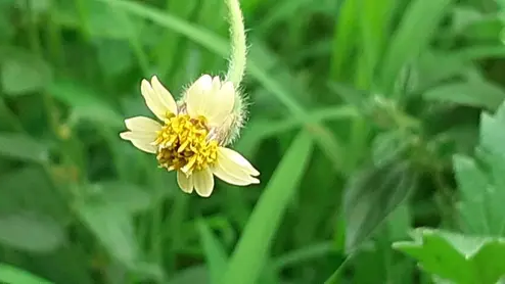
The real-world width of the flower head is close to 1.6 cm.
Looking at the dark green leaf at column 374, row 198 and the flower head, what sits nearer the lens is the flower head.
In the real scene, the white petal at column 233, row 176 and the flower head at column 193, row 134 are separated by 0.6 cm, point to point.
